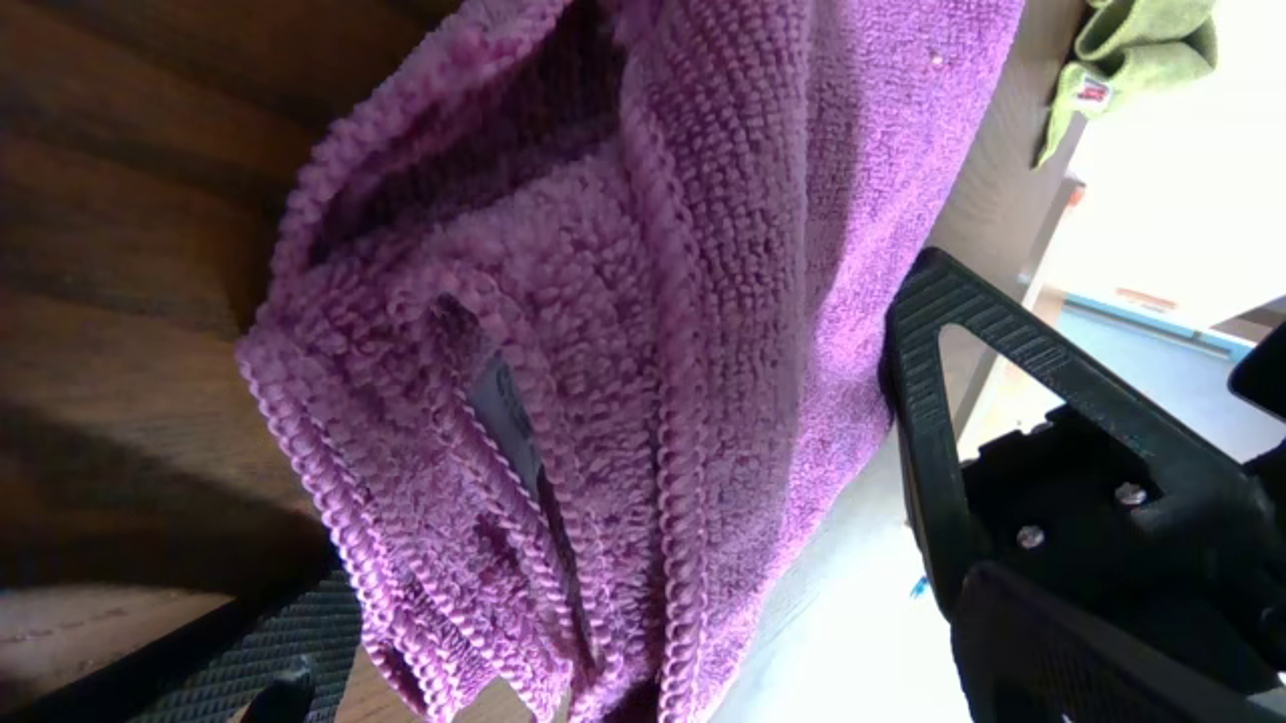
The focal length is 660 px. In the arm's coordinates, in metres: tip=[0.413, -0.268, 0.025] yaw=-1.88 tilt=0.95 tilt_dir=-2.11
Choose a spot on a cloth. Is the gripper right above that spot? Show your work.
Cloth: pixel (617, 203)
Going straight down, the gripper lands at: (642, 593)
Offset right in the image ≈ 0.008 m, ignoring height (the point only appears left of the landing spot because of the viewpoint)
Offset up in the image ≈ 0.054 m
Image right, in the arm's axes = (cos(yaw), sin(yaw)) = (cos(-1.88), sin(-1.88)) = (-0.304, -0.953)
Image up, in the arm's axes = (-sin(yaw), cos(yaw)) = (0.953, -0.304)
Move = offset right × image right + offset up × image up = 0.008 × (-0.304, -0.953) + 0.054 × (0.953, -0.304) = (0.049, -0.024) m
New position = tip + move = (0.413, -0.268) + (0.049, -0.024) = (0.462, -0.292) m
Length of the move = √(0.049² + (-0.024)²) = 0.055 m
Lined up (within 0.02 m)? 0.055 ≥ 0.02, so no
